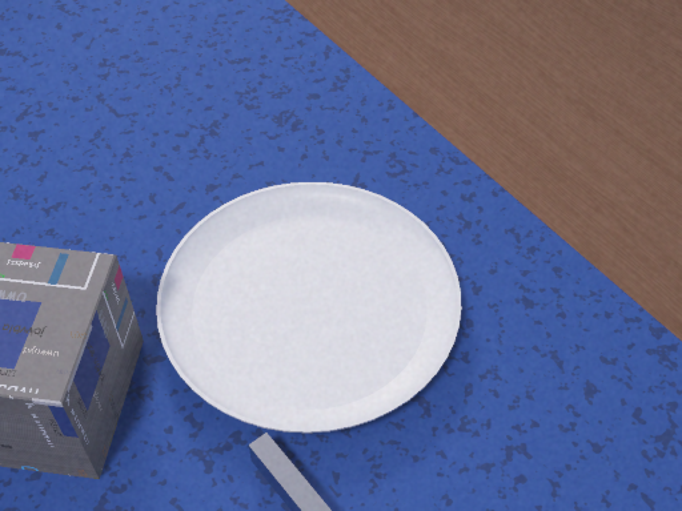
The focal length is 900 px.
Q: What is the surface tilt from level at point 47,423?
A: 90°
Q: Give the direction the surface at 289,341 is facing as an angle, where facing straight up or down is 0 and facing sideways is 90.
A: 0°
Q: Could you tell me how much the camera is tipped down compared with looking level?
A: 52°
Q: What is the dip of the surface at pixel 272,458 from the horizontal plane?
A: 1°
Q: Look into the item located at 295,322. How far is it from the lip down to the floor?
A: 11 millimetres
